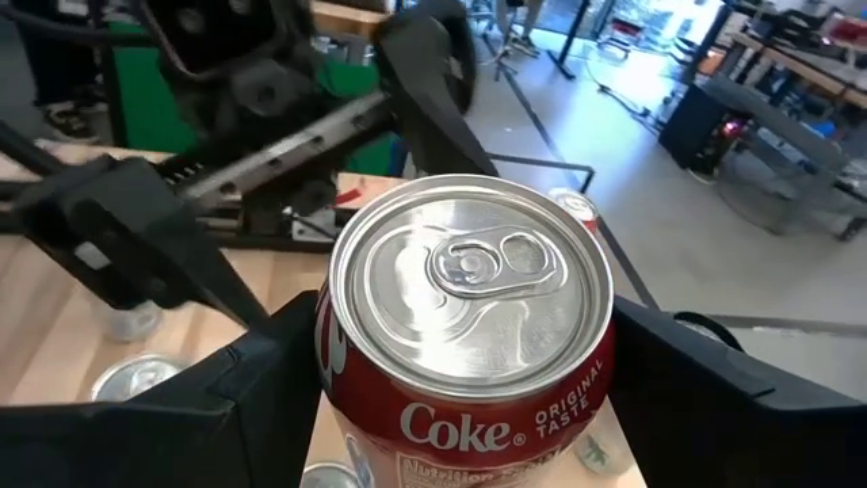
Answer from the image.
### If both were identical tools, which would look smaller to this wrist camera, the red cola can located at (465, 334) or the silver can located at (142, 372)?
the silver can

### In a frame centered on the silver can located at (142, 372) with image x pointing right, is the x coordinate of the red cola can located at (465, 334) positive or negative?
positive

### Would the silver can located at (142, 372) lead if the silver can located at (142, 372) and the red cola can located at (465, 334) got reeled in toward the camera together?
no

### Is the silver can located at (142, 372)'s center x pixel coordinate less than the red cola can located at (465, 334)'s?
yes

